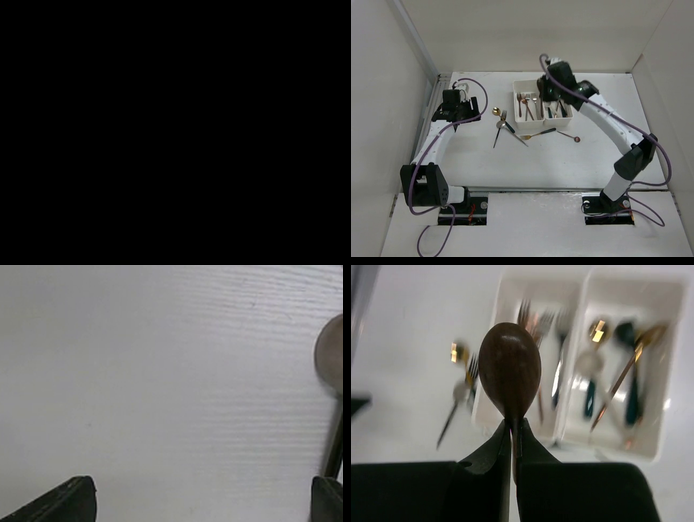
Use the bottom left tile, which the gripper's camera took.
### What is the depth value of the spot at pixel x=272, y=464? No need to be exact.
29 cm

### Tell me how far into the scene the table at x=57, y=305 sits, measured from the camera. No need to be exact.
28 cm

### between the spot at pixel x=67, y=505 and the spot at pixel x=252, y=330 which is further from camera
The spot at pixel x=252, y=330

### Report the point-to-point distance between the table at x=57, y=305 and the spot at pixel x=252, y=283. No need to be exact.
10 cm

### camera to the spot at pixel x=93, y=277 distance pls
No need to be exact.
28 cm

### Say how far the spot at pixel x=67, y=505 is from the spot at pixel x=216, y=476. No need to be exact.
17 cm

